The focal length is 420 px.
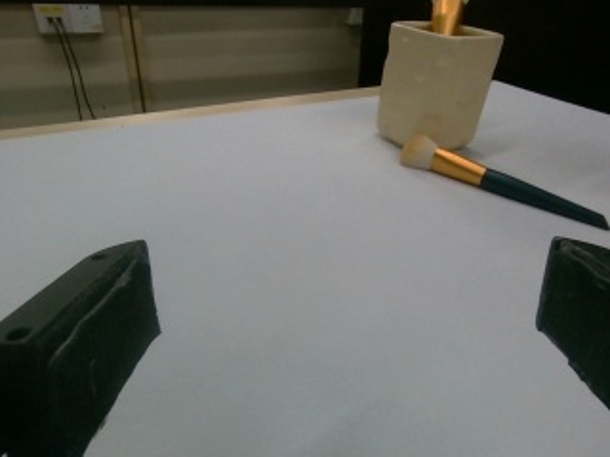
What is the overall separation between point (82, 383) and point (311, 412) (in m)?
0.12

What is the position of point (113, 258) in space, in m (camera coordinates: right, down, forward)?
(-0.038, 0.006, 0.081)

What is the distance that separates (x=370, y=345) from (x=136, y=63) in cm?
147.7

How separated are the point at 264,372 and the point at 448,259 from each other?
14.3 cm

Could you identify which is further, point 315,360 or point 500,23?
point 500,23

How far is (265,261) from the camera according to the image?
0.25 meters

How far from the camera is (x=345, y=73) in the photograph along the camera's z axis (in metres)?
1.88

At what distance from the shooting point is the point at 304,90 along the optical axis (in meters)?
1.81

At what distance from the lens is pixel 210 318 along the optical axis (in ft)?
0.69

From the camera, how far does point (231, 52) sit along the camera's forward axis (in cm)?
155.9

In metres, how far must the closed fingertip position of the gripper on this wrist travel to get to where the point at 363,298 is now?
0.12

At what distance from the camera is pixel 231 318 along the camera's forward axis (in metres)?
0.21

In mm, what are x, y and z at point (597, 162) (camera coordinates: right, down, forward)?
(301, -68, 422)

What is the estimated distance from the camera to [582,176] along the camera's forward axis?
0.39 meters

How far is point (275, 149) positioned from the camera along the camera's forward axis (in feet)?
1.29

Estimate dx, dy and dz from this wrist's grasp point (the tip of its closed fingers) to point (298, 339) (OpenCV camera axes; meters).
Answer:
(-0.013, 0.047, 0.089)

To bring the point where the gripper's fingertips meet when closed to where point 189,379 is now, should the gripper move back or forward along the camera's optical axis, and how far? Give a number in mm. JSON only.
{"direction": "forward", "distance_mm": 66}

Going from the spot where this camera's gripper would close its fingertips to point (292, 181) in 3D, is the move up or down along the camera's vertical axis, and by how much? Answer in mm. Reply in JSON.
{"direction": "up", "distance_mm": 46}

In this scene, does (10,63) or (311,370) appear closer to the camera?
(311,370)

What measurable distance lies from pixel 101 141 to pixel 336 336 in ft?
0.98

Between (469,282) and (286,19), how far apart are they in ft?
5.30

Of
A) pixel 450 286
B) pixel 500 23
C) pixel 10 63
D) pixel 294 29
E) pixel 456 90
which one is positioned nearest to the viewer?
pixel 450 286

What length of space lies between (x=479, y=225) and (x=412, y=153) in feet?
0.33

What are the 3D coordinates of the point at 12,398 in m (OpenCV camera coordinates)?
(-0.041, 0.024, 0.058)

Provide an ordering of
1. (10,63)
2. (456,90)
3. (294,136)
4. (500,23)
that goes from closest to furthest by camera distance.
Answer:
(456,90) → (294,136) → (500,23) → (10,63)

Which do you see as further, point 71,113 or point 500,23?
point 71,113

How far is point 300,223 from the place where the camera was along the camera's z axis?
0.946 feet
